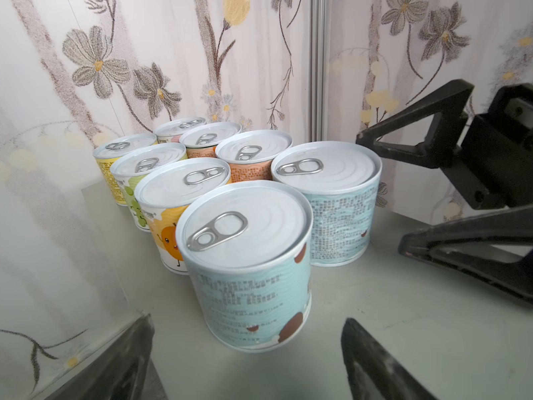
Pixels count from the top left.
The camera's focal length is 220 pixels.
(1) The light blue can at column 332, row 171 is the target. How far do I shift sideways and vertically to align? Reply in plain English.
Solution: Jog 6.1 cm right and 3.4 cm up.
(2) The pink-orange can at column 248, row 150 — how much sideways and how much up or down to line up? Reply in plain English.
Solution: Move the gripper 0.5 cm right and 3.1 cm up.
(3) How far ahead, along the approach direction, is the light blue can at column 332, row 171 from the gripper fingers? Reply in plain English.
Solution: About 8.2 cm along the axis.
